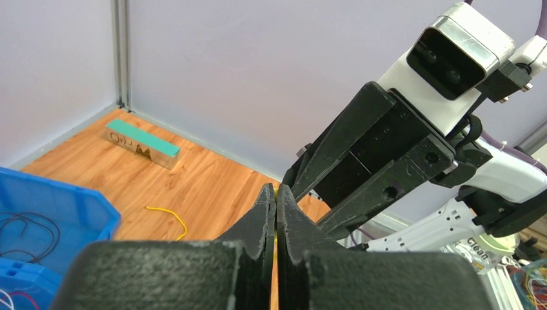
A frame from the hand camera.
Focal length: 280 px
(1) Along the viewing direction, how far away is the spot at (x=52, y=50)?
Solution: 58.2 cm
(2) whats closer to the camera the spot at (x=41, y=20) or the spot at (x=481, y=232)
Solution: the spot at (x=481, y=232)
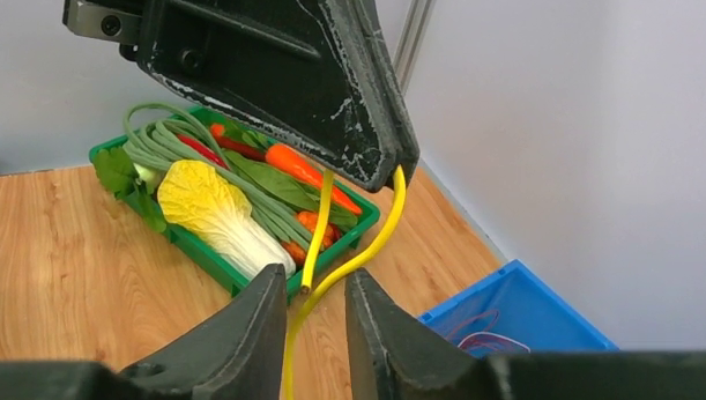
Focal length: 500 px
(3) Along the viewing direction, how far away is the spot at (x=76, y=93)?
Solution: 73.5 cm
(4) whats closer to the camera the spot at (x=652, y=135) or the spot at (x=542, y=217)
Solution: the spot at (x=652, y=135)
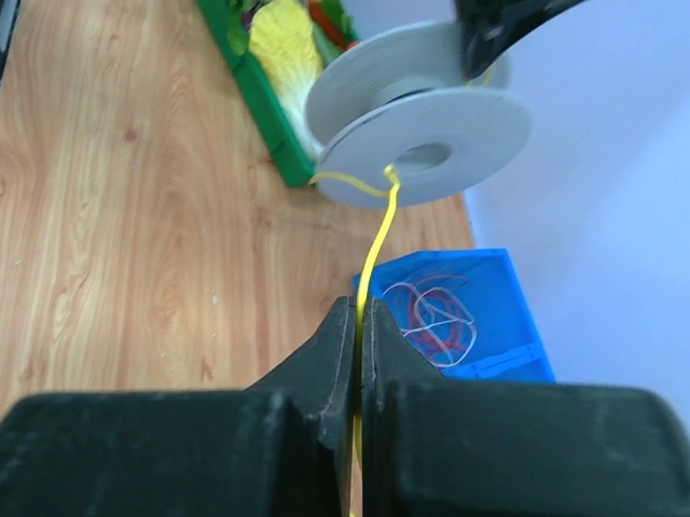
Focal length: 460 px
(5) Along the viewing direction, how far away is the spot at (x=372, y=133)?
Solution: 36.6 cm
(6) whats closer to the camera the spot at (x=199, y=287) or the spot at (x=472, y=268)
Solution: the spot at (x=199, y=287)
